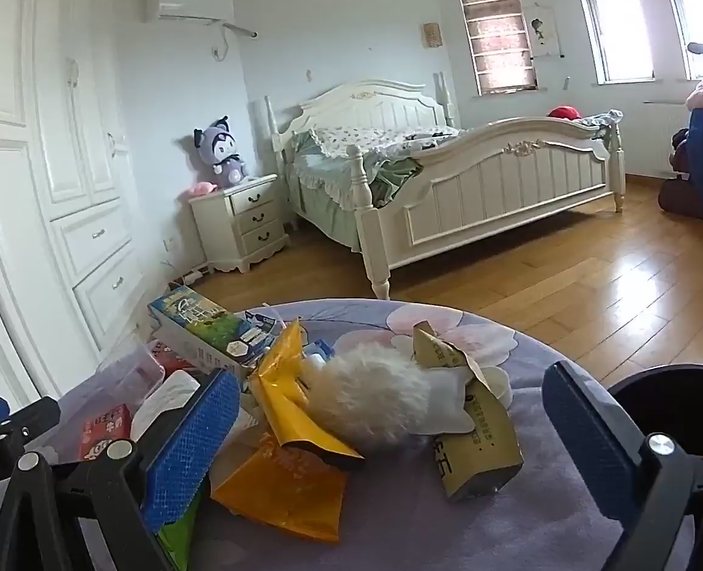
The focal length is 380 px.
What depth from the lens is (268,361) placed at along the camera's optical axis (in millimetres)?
232

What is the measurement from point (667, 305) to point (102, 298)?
2.192 metres

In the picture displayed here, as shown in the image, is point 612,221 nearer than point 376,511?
No

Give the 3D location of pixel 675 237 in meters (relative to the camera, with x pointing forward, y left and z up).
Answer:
(1.527, -1.818, 0.247)

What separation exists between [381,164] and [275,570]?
5.068ft

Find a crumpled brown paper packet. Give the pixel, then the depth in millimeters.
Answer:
(474, 444), 185 millimeters

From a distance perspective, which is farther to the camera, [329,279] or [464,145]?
[329,279]

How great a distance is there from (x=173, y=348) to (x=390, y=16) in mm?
4095

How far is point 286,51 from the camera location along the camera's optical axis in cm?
305.2

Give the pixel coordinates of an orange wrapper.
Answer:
[284,486]

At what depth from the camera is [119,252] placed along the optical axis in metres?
1.575

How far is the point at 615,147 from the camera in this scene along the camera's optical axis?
1.935 m

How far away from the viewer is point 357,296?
6.019ft

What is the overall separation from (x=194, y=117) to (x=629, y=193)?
3.629m

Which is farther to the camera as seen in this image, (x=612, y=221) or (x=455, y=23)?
(x=455, y=23)

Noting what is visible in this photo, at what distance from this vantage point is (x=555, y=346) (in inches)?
42.97

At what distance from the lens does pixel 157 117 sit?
230.4 cm

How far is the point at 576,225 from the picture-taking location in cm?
204.4

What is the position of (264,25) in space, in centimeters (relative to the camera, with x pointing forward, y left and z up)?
(289.8, 90.5, 243.8)

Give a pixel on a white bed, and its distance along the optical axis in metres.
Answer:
[462,187], 1.673 metres

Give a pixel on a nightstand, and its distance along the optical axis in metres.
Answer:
(241,217), 2.599 metres
